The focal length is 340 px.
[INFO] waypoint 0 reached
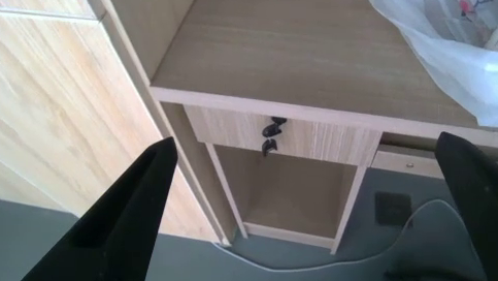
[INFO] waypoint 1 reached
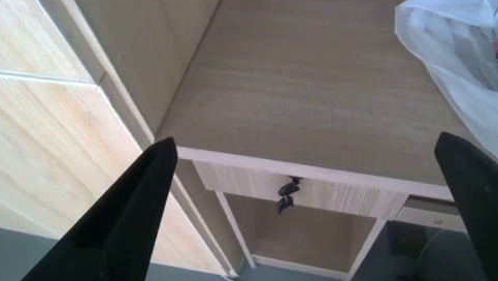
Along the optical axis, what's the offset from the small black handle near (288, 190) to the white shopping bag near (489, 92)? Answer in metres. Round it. Close to -0.09 m.
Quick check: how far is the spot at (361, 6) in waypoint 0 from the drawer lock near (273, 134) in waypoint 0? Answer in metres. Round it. Approximately 0.24 m.
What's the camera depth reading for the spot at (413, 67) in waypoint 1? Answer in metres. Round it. Somewhere near 0.43 m.
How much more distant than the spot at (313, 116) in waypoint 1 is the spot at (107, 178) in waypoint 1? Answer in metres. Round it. Close to 0.10 m.
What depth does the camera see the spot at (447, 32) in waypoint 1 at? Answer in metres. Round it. Estimated at 0.45 m.
